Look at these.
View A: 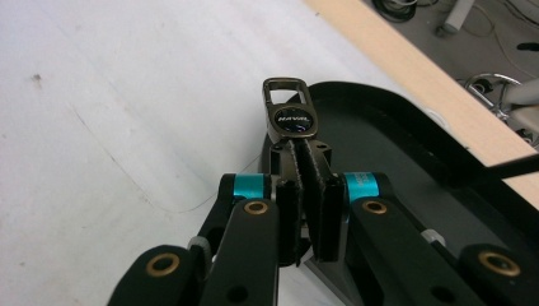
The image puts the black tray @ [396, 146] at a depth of 248 mm.
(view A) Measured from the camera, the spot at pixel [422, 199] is 236 mm away.
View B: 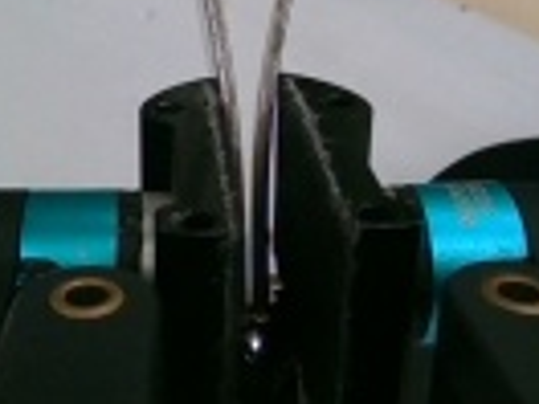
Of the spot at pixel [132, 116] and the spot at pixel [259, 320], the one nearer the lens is the spot at pixel [259, 320].
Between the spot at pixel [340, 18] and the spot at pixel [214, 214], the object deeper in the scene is the spot at pixel [340, 18].
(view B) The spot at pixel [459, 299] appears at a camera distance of 72 mm.
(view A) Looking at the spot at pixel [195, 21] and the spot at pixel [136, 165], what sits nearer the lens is the spot at pixel [136, 165].
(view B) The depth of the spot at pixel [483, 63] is 394 mm.
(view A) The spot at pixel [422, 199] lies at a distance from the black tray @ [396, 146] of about 51 mm.
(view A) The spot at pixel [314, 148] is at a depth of 99 mm.
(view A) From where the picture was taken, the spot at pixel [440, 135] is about 231 mm away.
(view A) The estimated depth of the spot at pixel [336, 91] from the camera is 233 mm.
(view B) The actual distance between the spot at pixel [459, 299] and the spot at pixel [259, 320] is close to 30 mm.
